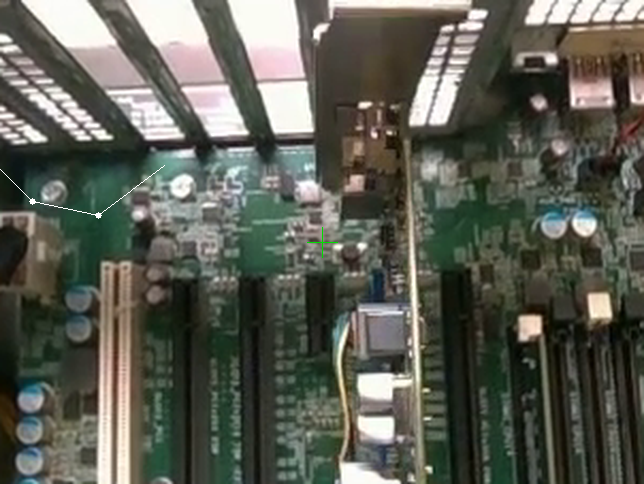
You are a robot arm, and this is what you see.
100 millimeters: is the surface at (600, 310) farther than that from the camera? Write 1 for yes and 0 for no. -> 1
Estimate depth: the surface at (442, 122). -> Maybe 251 millimeters.
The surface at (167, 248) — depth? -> 263 millimeters.
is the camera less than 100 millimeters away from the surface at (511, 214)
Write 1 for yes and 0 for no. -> 0
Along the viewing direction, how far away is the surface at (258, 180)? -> It's roughly 267 millimeters from the lens.
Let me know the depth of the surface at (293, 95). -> I'd say 266 millimeters.
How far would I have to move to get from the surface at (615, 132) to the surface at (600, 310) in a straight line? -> Approximately 60 millimeters.
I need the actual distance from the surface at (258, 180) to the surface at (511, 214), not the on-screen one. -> Just about 80 millimeters.
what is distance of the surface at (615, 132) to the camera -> Around 263 millimeters.
